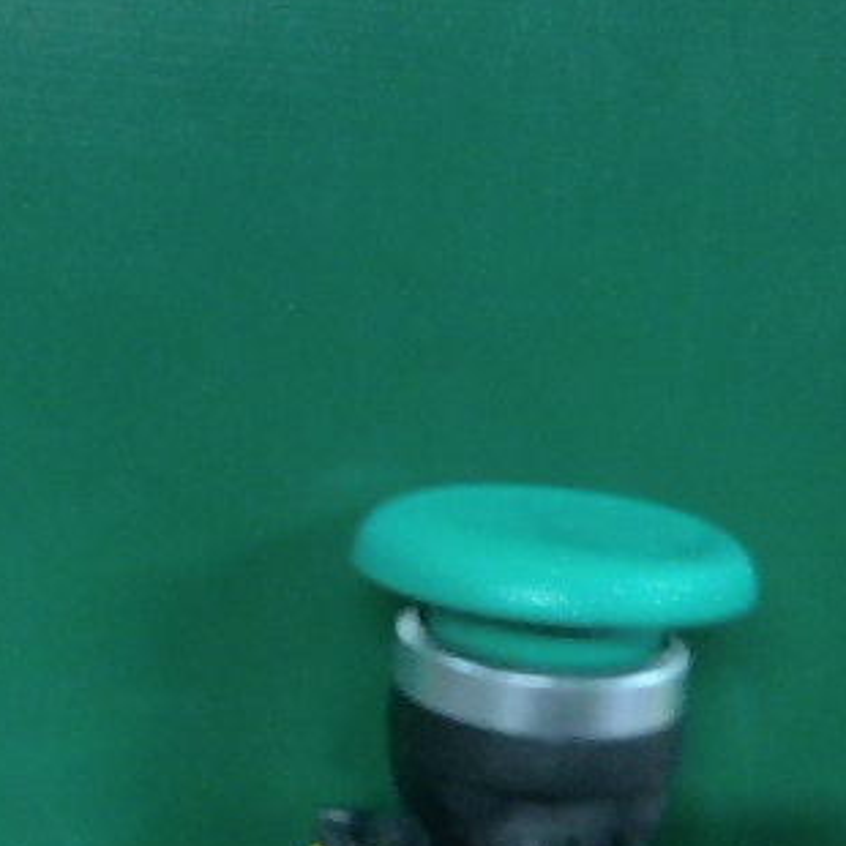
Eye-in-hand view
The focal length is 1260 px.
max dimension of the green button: 3.9 cm
